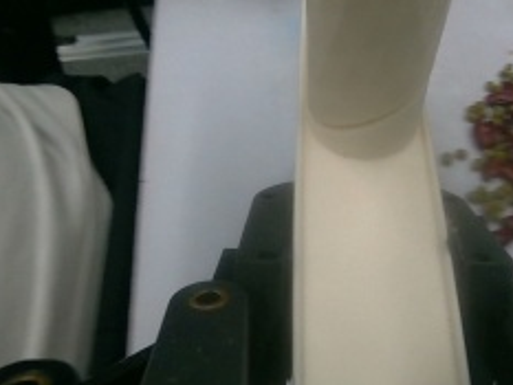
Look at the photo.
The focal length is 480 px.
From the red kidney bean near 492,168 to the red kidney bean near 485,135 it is 19 millimeters.
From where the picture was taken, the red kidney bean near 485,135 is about 210 millimeters away.
